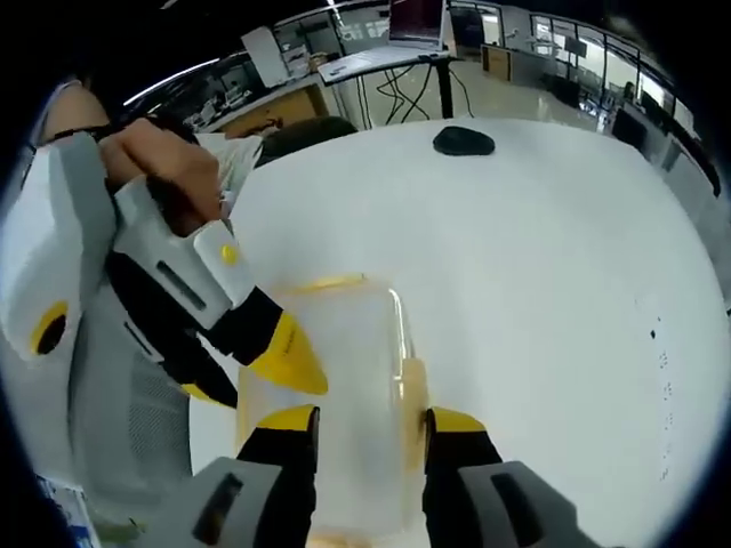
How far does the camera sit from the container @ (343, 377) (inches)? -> 7.9 inches
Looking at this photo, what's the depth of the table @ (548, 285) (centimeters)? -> 19.3 centimeters
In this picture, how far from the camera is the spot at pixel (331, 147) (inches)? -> 15.9 inches
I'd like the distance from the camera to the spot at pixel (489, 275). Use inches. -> 8.4 inches
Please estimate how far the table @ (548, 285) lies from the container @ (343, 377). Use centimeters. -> 22.1 centimeters
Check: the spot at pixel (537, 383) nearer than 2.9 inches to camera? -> no
